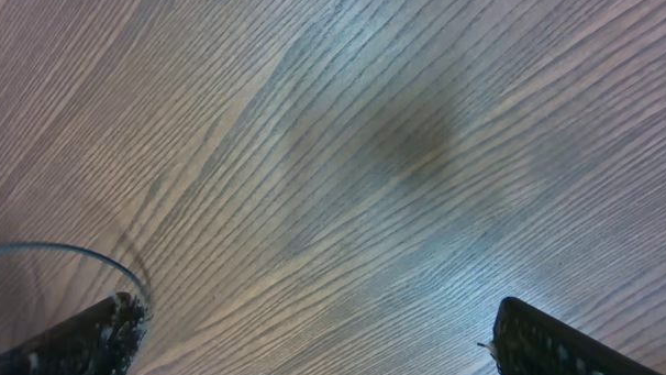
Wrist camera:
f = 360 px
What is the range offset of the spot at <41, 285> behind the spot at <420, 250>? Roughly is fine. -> 2 inches
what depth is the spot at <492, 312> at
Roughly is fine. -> 11 inches
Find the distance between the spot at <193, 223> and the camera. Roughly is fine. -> 12 inches
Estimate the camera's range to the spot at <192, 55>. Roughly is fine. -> 10 inches
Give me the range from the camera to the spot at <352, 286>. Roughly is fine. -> 11 inches
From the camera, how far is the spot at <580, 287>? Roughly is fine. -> 11 inches
